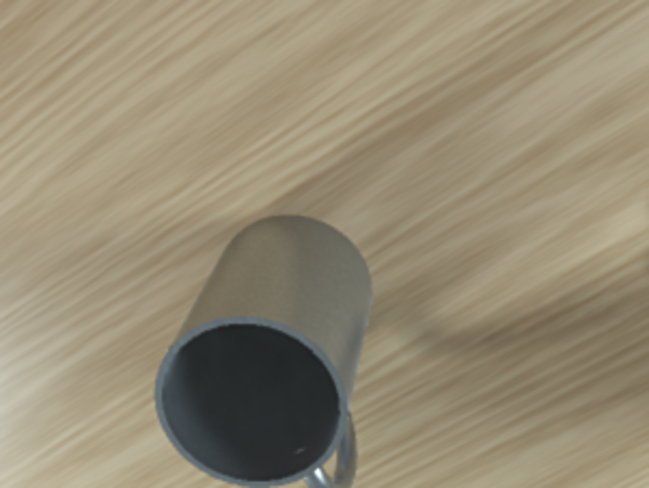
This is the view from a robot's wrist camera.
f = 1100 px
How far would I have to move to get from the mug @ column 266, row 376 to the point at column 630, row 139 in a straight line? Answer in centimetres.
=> 20.1
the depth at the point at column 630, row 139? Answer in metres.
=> 0.485
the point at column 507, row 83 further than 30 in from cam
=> no
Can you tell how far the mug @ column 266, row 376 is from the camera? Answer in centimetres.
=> 52.4
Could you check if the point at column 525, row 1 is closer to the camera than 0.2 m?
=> no
